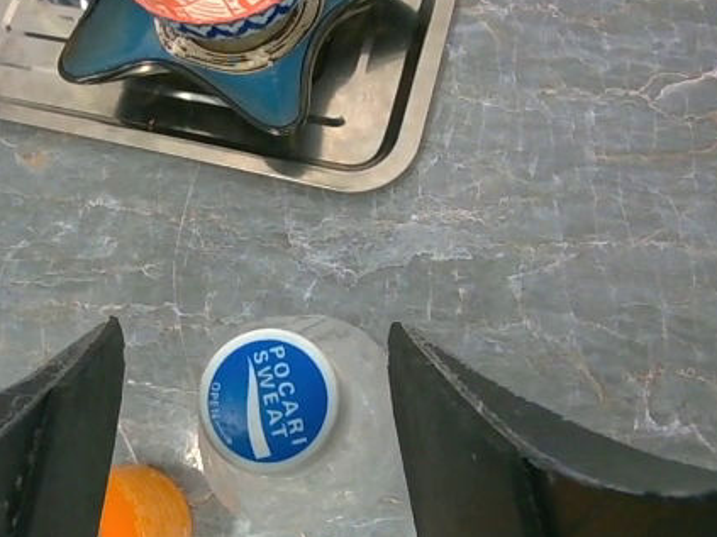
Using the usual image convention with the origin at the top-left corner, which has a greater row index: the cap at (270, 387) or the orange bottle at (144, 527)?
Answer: the orange bottle
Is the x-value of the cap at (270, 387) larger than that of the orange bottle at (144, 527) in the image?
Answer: yes
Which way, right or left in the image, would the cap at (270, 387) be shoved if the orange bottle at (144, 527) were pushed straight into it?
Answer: right
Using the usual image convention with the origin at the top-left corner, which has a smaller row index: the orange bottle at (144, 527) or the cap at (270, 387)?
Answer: the cap
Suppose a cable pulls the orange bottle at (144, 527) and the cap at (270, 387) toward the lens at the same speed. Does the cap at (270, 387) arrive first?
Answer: yes
